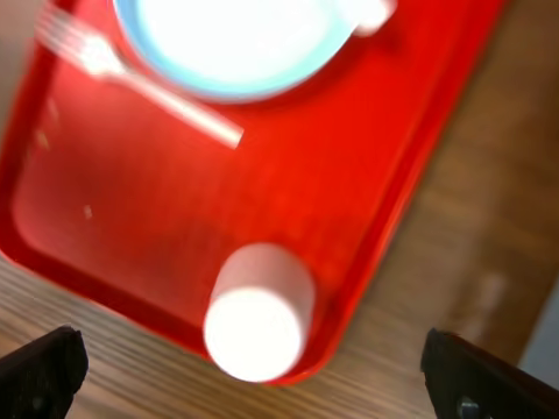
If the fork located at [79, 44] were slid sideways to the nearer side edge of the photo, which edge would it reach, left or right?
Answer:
Left.
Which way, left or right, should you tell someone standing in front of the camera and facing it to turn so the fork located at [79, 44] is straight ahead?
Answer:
Right.
